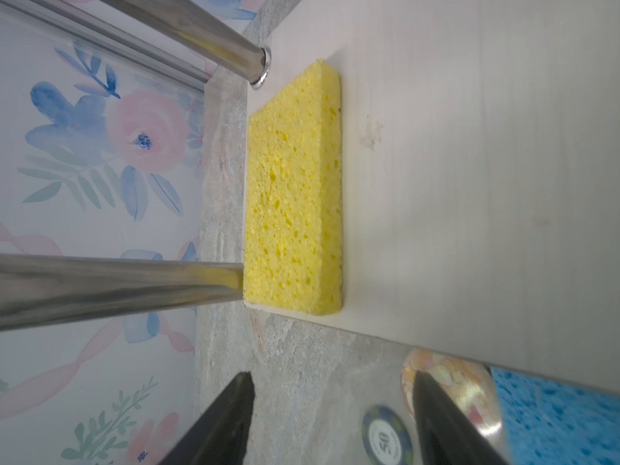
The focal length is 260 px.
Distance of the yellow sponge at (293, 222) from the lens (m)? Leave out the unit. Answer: 0.143
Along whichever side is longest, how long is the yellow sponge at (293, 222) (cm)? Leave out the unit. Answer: 12.0
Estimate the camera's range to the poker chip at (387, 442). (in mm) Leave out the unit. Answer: 180
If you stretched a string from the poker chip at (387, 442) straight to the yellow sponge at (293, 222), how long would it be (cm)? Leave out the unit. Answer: 15.5
